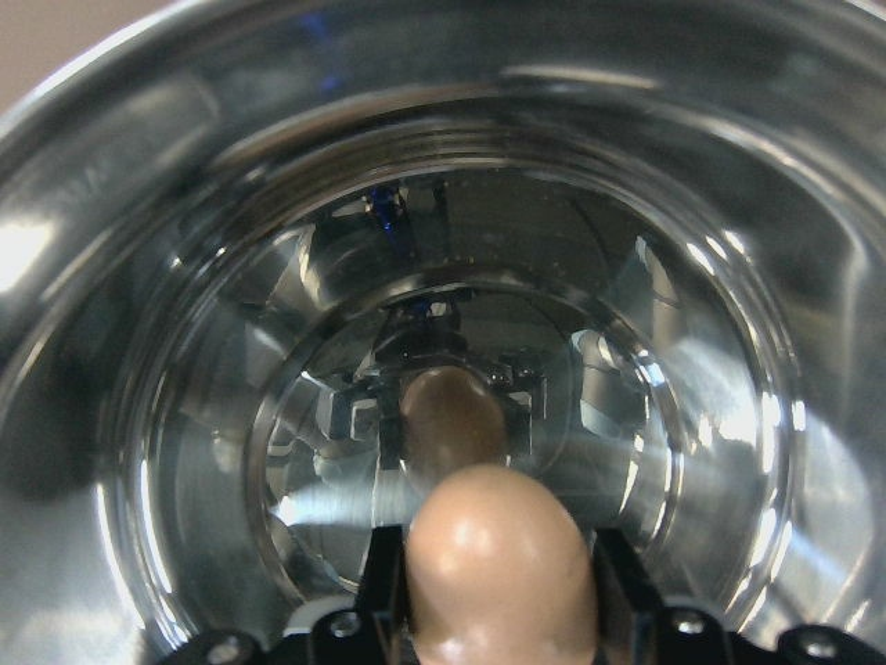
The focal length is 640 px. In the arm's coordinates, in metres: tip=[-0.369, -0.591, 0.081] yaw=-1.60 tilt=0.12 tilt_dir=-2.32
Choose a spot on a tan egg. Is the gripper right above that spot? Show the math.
Tan egg: pixel (503, 592)
Spot straight below the gripper: (496, 564)
Gap right in the picture ≈ -0.004 m
Gap up in the picture ≈ 0.013 m, ignoring height (the point only appears below the landing spot because of the viewpoint)
Picture right, in the arm's axes = (cos(yaw), sin(yaw)) = (cos(-1.60), sin(-1.60)) = (-0.029, -1.000)
Picture up, in the arm's axes = (-sin(yaw), cos(yaw)) = (1.000, -0.029)
Move = gap right × picture right + gap up × picture up = -0.004 × (-0.029, -1.000) + 0.013 × (1.000, -0.029) = (0.013, 0.004) m
Target = tip + move = (-0.369, -0.591) + (0.013, 0.004) = (-0.356, -0.587) m
Length of the move = √(0.013² + 0.004²) = 0.014 m
Lined up (within 0.02 m)? 0.014 < 0.02, so yes
